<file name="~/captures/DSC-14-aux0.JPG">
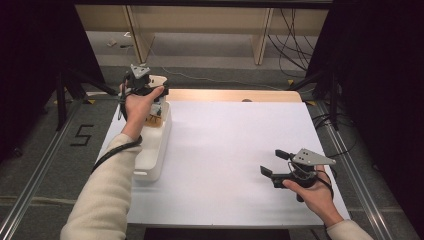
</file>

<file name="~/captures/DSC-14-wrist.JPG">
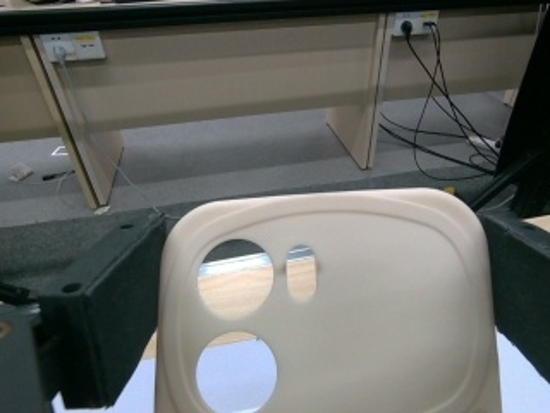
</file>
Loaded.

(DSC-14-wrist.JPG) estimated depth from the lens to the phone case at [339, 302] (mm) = 89
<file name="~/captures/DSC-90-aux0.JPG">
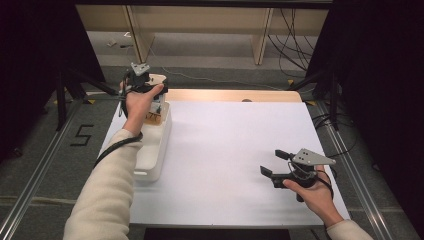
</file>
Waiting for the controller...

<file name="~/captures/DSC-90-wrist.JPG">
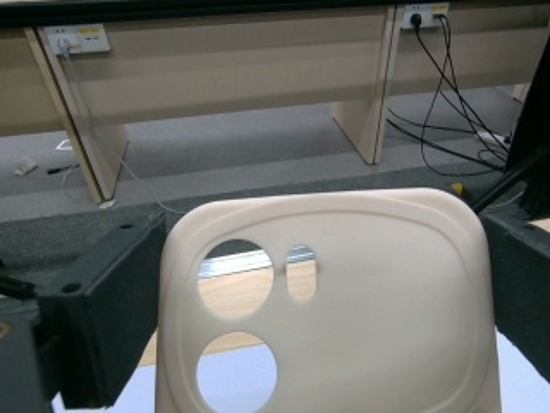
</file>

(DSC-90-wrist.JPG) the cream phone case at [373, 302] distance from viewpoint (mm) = 88
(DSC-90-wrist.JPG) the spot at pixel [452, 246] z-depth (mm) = 87
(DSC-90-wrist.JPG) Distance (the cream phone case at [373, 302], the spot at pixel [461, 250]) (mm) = 24
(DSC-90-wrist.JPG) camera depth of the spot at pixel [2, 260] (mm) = 1355
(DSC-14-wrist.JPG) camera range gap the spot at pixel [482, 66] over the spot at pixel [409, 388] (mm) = 1422
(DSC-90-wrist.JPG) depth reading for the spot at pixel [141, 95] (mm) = 1408
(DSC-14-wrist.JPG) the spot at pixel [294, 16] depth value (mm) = 1065
